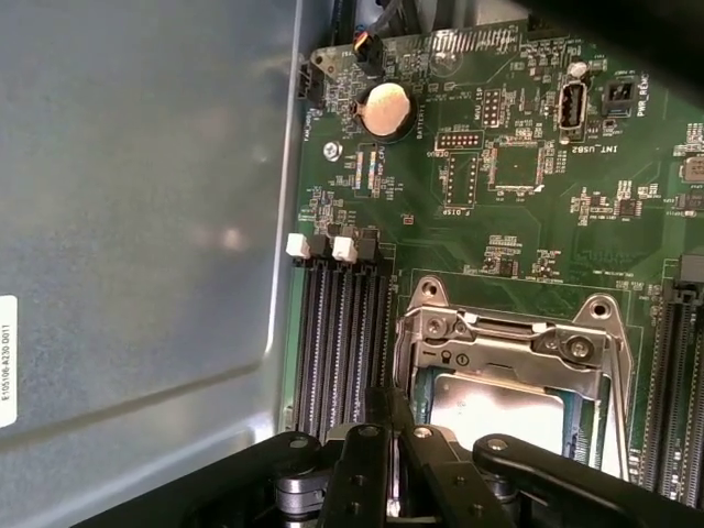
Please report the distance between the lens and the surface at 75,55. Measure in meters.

0.103 m

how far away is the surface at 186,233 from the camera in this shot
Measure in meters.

0.139 m

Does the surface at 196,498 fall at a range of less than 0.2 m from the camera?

Yes

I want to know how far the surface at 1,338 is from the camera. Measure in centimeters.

9.5 cm

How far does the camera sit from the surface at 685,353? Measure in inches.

4.9 in

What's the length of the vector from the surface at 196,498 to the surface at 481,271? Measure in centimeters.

11.1 cm

